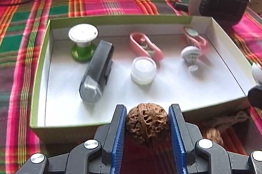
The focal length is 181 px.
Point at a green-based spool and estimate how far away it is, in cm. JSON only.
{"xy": [83, 42], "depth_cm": 18.7}
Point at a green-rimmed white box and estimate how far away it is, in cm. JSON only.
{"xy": [59, 128], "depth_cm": 11.5}
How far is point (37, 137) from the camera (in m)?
0.134
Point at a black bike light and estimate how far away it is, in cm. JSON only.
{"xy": [97, 75], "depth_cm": 16.3}
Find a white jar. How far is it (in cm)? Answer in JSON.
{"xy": [143, 70], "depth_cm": 19.0}
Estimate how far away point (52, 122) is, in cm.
14.6
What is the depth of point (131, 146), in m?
0.149
